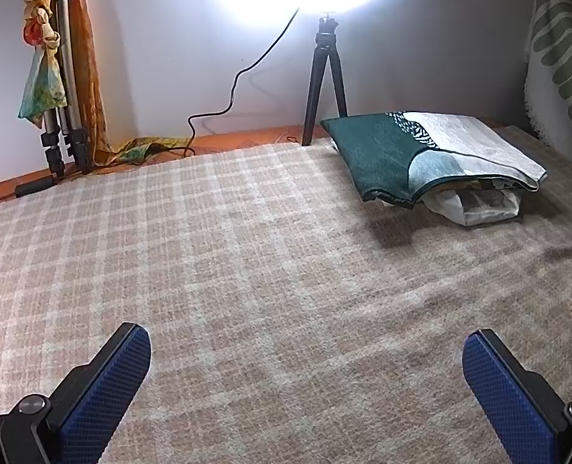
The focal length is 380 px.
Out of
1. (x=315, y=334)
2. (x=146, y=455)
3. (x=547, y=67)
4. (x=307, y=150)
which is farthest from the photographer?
(x=547, y=67)

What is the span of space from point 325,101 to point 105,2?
37.9cm

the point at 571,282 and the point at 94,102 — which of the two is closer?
the point at 571,282

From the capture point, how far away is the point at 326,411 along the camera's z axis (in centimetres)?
23.8

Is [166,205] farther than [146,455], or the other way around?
[166,205]

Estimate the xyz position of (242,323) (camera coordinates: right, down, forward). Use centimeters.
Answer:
(-3.5, 7.4, 29.8)

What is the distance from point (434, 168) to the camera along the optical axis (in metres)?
0.416

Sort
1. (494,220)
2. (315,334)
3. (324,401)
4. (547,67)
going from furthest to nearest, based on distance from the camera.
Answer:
(547,67) > (494,220) > (315,334) > (324,401)

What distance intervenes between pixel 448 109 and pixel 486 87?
12.0cm

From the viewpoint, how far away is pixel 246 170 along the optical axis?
1.626 feet

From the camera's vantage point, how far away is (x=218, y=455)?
209mm

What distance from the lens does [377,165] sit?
0.408 m

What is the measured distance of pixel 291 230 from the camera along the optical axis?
39.5cm

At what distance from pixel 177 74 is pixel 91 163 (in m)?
0.184

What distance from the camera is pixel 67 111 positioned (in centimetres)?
44.0

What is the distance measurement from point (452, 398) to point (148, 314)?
0.820 feet

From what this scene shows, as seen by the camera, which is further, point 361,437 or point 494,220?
point 494,220

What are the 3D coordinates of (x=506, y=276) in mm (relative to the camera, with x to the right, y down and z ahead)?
(226, 48, 340)

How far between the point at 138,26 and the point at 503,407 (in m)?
0.571

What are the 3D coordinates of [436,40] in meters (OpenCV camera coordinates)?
(0.288, -0.366, 0.615)

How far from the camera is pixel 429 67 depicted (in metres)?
0.649

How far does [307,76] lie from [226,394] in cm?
50.3

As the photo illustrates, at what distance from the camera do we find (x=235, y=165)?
50.9cm
